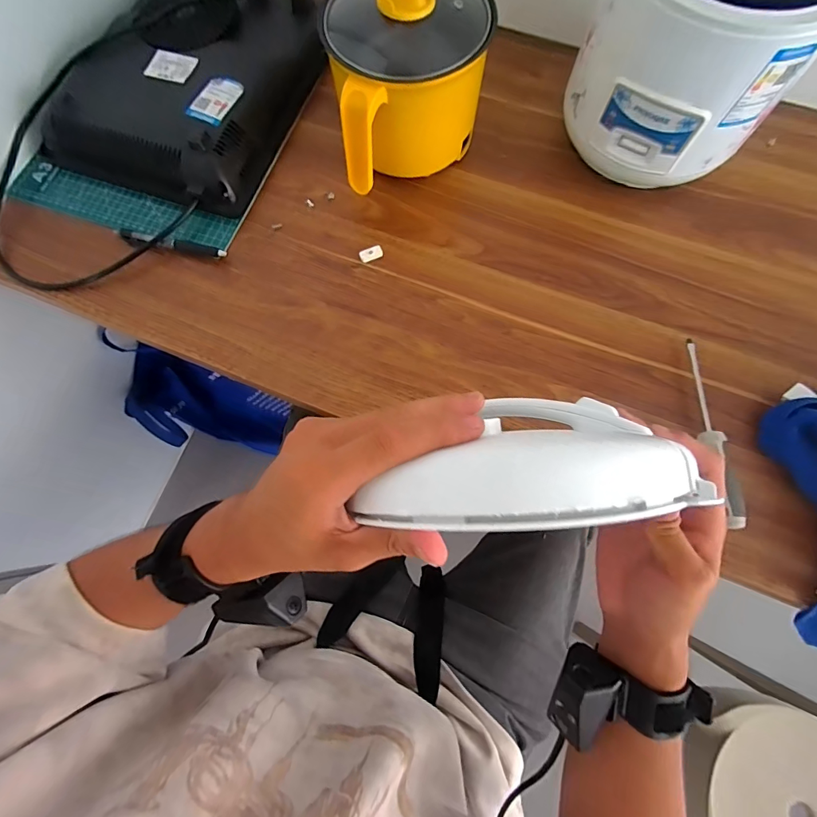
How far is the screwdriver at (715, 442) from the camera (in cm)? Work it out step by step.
Opposite edges: (686, 348), (745, 528)
Actual size parallel to the image plane ≈ 18.4 cm
Size in pixels = √((745 − 686)² + (528 − 348)²) = 189 px
Focal length ≈ 400 px
Distance = focal length × actual size ÷ size in pixels = 400 × 18.4 ÷ 189 = 38.9 cm
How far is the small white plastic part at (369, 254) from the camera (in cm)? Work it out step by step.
Opposite edges: (359, 259), (382, 249)
Actual size parallel to the image plane ≈ 2.9 cm
Size in pixels = √((382 − 359)² + (259 − 249)²) = 25 px
Distance = focal length × actual size ÷ size in pixels = 400 × 2.9 ÷ 25 = 46.4 cm
